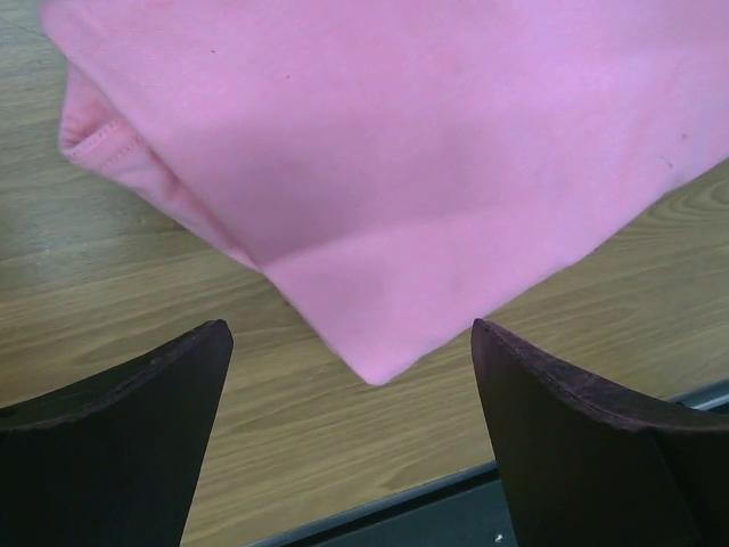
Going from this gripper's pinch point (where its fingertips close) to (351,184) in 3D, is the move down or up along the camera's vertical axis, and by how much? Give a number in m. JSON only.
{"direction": "up", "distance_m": 0.052}

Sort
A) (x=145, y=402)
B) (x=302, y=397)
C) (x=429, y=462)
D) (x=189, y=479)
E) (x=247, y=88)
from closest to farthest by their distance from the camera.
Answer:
(x=145, y=402) → (x=189, y=479) → (x=247, y=88) → (x=302, y=397) → (x=429, y=462)

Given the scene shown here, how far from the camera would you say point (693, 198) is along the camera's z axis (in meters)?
0.267

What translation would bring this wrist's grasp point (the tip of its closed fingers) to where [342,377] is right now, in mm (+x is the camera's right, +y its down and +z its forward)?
(-9, 39, 103)

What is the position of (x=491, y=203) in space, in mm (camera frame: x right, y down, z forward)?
(53, -33, 190)

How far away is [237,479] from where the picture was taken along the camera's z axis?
26.8cm

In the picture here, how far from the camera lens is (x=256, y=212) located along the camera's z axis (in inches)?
6.39

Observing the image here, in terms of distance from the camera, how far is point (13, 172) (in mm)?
158

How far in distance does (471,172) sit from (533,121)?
3.2 cm

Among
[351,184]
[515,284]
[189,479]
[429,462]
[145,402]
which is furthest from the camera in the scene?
[429,462]

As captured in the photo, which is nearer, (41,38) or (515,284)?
(41,38)

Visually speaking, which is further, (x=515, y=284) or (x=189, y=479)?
(x=515, y=284)

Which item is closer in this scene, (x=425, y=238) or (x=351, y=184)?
(x=351, y=184)

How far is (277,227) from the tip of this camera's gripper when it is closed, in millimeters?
49

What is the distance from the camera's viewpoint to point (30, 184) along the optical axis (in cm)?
16.2

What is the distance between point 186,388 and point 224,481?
0.592ft

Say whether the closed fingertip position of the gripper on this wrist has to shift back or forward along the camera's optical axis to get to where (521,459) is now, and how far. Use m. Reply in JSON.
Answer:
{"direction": "back", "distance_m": 0.044}

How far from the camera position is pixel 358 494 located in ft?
1.020

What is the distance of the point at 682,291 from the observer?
0.308 meters

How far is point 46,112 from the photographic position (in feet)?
0.501

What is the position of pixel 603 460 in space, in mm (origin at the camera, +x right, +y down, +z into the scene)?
(37, 28, 69)

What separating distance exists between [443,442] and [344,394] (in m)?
0.096

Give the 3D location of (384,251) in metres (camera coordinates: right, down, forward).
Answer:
(0.007, -0.012, 0.186)

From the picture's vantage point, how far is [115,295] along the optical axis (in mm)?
191

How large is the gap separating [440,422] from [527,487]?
203mm

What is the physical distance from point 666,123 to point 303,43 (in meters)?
0.162

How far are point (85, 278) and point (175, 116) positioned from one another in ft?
0.291
